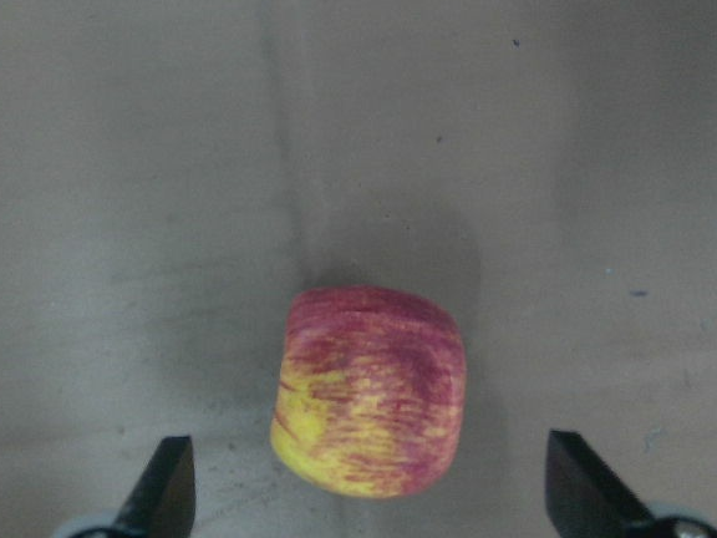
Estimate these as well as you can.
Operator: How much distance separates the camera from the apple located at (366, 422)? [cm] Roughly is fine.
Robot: Roughly 18 cm from the viewpoint.
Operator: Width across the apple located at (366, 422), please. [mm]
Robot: Maybe 59 mm.
